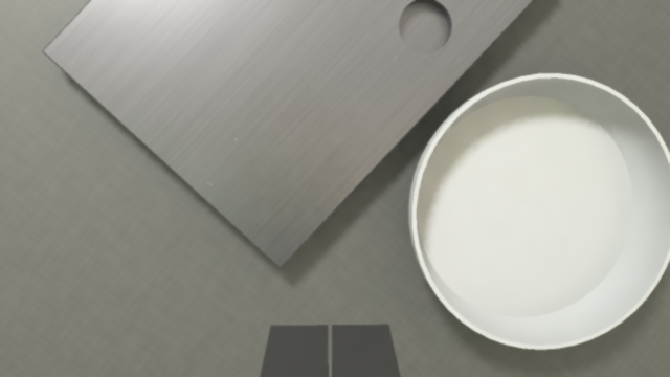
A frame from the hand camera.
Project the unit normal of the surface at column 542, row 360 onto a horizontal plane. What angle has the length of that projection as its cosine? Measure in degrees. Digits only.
90

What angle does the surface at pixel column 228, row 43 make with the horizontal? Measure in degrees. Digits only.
0

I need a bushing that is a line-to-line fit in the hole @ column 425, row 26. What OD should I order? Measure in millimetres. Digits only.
17

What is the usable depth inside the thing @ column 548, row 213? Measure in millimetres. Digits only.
16

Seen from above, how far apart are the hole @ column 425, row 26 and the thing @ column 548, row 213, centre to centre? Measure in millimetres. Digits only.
69

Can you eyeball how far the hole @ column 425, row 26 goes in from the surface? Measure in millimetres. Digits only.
5

